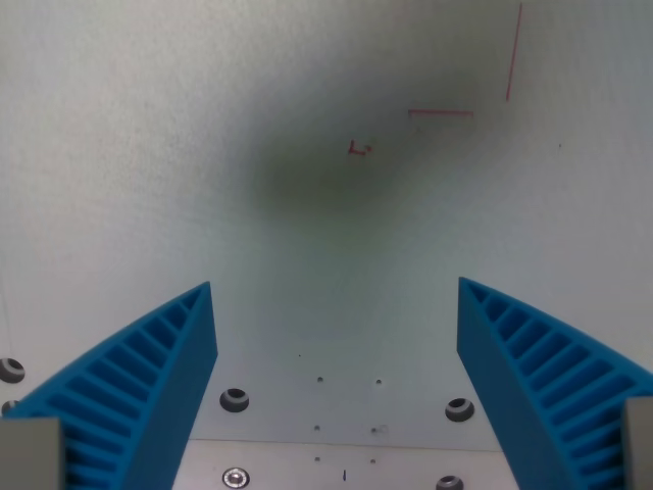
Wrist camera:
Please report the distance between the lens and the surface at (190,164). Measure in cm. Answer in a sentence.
The surface at (190,164) sits 32.5 cm from the camera.
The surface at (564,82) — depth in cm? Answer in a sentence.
The surface at (564,82) lies at roughly 31.1 cm from the camera.
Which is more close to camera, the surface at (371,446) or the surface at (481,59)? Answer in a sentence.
Between the surface at (371,446) and the surface at (481,59), the one more in the foreground is the surface at (481,59).
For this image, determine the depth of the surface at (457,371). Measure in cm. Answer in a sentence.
From the lens, the surface at (457,371) is about 38.0 cm away.
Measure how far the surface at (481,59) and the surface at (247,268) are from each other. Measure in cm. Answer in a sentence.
The distance from the surface at (481,59) to the surface at (247,268) is 16.5 cm.
